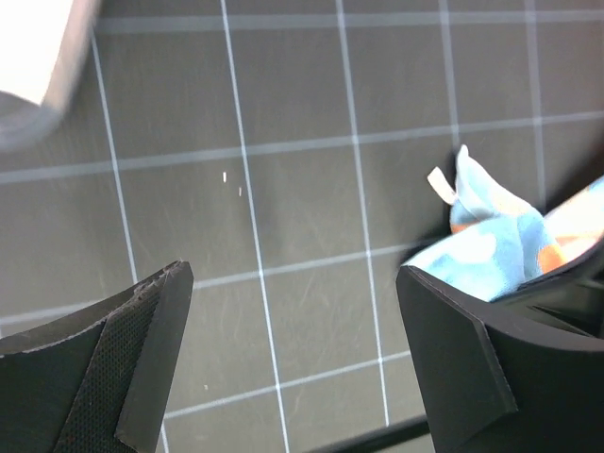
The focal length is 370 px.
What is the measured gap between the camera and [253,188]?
0.32 meters

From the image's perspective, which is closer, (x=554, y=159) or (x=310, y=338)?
(x=310, y=338)

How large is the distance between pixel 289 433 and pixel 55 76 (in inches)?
13.98

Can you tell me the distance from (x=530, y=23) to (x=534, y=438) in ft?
1.48

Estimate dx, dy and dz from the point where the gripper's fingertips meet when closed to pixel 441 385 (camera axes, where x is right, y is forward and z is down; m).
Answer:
(0.043, -0.044, 0.027)

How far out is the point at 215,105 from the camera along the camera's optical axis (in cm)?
31.1

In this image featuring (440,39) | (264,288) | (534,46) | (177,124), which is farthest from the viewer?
(534,46)

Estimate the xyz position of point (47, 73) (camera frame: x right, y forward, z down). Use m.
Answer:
(-0.184, 0.263, -0.112)

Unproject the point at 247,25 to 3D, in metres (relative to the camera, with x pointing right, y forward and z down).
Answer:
(-0.047, 0.313, -0.172)

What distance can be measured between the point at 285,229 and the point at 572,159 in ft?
1.10

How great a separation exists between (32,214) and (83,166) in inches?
2.06

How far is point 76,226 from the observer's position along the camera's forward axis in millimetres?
290

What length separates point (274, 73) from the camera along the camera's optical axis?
321mm

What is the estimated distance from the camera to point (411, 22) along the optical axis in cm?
35.0

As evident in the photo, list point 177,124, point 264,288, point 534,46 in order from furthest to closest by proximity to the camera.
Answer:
point 534,46 → point 264,288 → point 177,124

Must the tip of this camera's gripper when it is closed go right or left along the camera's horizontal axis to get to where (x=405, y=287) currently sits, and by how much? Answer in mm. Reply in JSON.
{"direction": "right", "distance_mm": 42}

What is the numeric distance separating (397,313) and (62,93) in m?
0.34

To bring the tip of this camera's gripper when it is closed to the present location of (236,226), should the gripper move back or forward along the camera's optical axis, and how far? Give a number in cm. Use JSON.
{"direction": "forward", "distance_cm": 17.2}

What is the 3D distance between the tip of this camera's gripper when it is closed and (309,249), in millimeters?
191

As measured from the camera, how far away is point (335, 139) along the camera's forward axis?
33.9 cm

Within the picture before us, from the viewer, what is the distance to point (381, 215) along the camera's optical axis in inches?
14.00

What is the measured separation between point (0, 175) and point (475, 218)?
0.41 metres

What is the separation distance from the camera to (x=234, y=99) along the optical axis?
0.31 m

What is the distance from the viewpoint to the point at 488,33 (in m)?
0.37

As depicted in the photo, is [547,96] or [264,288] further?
[547,96]

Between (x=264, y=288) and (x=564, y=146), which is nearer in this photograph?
(x=264, y=288)

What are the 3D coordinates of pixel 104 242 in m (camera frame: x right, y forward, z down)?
(-0.160, 0.296, 0.011)
